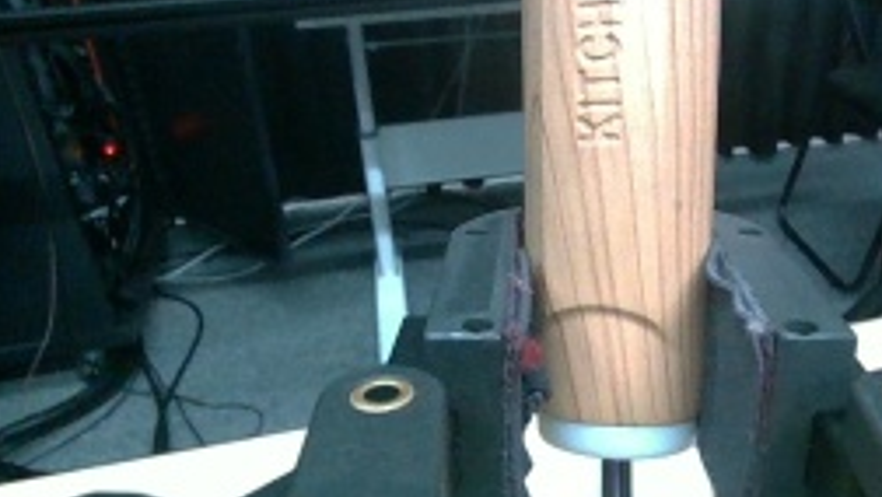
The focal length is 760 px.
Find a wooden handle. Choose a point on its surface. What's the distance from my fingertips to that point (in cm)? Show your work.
Where the fingertips would meet: pixel (600, 303), depth ≈ 11.4 cm
Wooden handle: pixel (621, 29), depth ≈ 8.9 cm
Ahead = object depth - fingertip depth = 8.9 - 11.4 = -2.5 cm
Right of the fingertips ≈ 0.1 cm
Down from the fingertips ≈ -3.4 cm
Total distance = √(ahead² + right² + down²) = √((-2.5)² + 0.1² + (-3.4)²) = 4.2 cm
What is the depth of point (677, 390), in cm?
9.6
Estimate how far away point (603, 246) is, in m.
0.093
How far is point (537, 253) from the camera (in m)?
0.097
